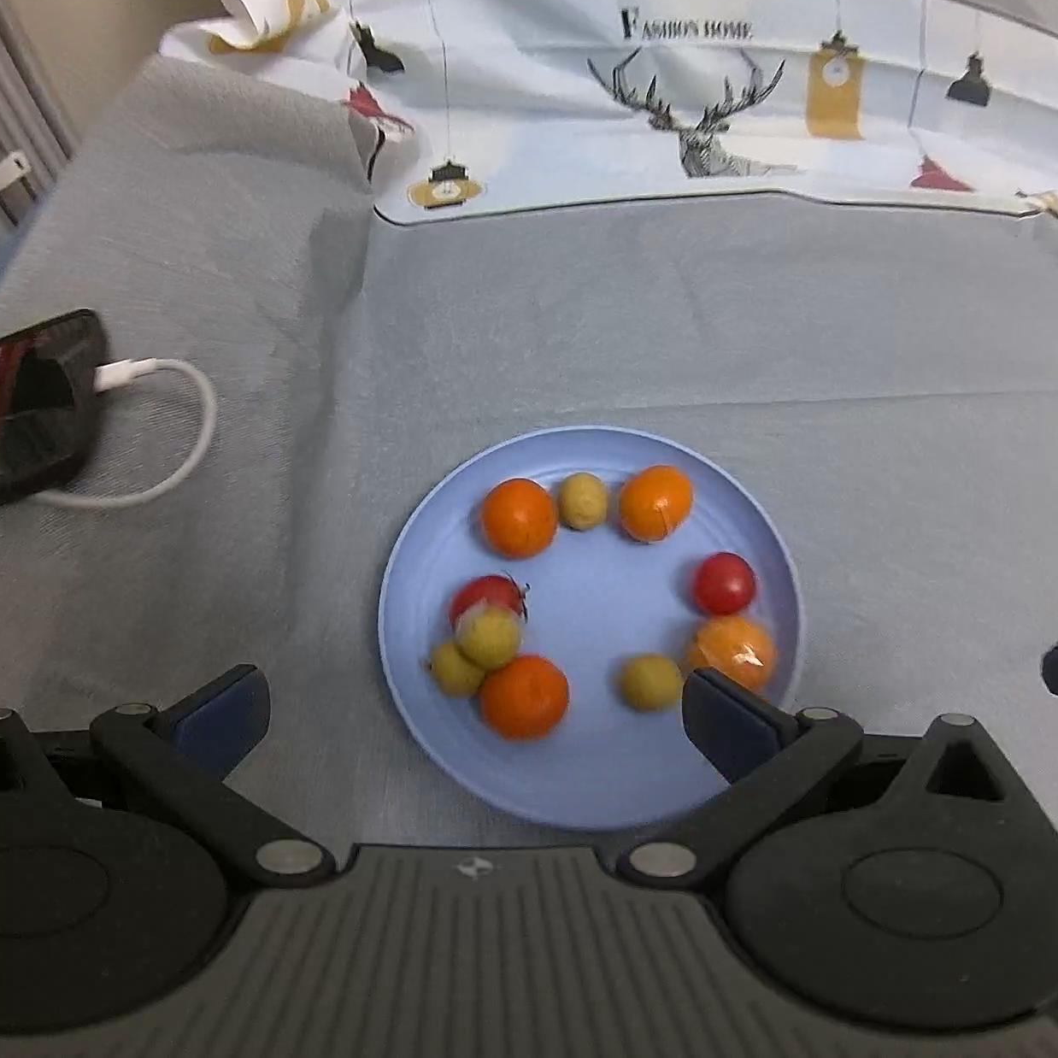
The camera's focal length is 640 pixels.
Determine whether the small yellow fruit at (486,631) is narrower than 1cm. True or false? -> false
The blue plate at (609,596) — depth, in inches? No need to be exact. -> 12in
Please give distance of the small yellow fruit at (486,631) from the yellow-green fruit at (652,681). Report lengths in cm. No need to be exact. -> 8cm
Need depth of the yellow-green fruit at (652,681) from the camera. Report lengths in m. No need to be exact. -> 0.26m
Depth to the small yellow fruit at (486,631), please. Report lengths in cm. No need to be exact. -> 26cm
